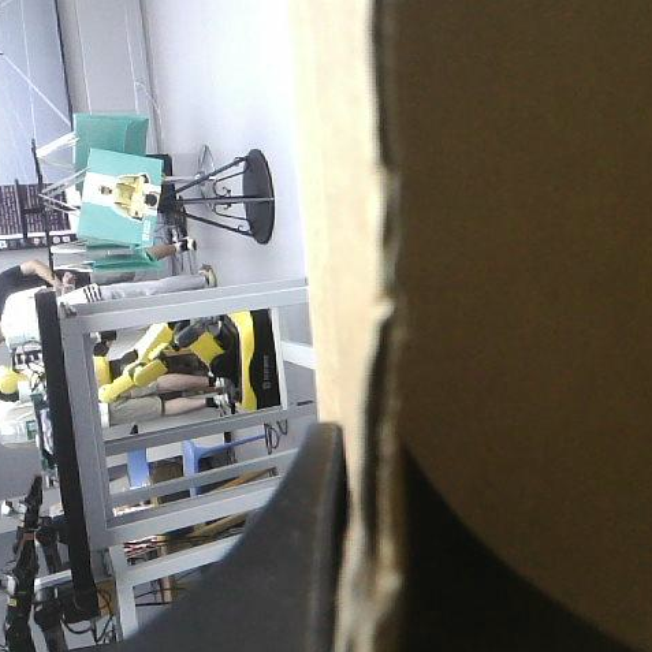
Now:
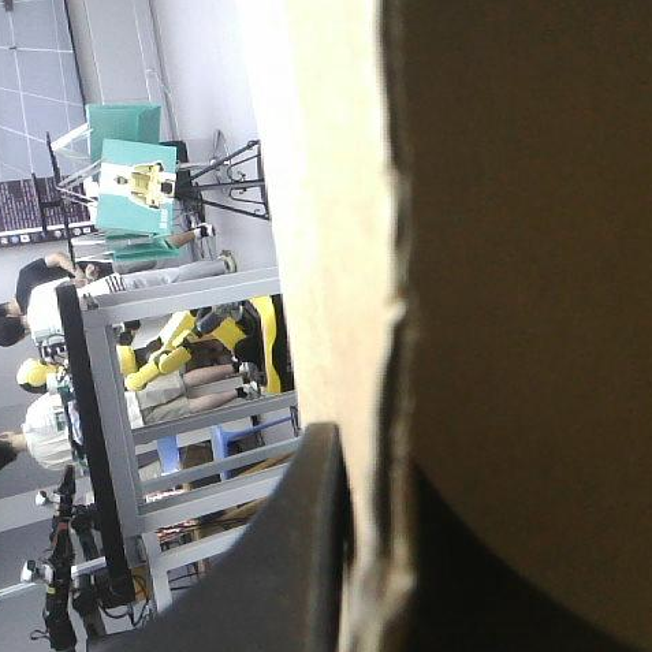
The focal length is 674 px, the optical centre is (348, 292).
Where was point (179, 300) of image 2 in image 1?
[158, 311]
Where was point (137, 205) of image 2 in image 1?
[120, 216]
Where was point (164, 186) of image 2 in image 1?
[148, 198]
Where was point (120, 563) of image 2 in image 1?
[86, 577]
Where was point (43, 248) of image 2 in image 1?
[20, 255]
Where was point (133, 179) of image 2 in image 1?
[117, 190]
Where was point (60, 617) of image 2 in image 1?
[21, 630]
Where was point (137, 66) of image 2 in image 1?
[126, 77]
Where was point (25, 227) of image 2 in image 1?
[3, 233]
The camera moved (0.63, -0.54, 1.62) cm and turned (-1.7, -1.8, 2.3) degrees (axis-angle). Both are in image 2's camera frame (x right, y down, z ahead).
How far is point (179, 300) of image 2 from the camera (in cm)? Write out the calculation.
Same point in image 1: (158, 311)
Lens distortion: small
Corrected for the turn = (158, 311) rotated by (1.7, 1.8, -2.3) degrees = (181, 298)
Disparity in x = 181 - 179 = 2 px, too small to triangulate
Depth by eye ≈ 213.4 cm
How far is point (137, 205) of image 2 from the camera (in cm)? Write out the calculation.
Same point in image 1: (120, 216)
Lens distortion: small
Corrected for the turn = (120, 216) rotated by (1.7, 1.8, -2.3) degrees = (139, 205)
Disparity in x = 139 - 137 = 2 px, too small to triangulate
Depth by eye ≈ 418.1 cm
